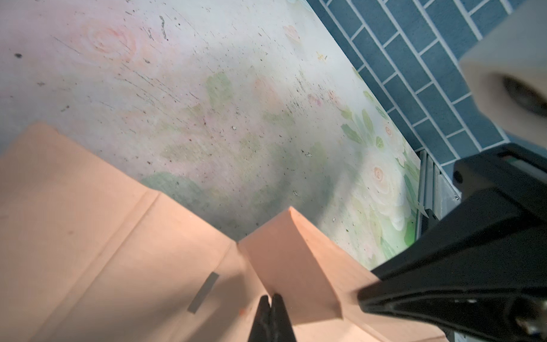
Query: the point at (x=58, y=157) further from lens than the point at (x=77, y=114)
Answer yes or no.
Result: no
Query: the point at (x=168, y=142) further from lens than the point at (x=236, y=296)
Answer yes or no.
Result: yes
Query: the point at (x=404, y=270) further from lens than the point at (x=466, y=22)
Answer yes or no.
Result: no
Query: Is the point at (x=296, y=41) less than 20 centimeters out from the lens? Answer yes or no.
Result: no
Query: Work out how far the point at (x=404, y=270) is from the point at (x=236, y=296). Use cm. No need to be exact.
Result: Best guess: 9 centimeters.
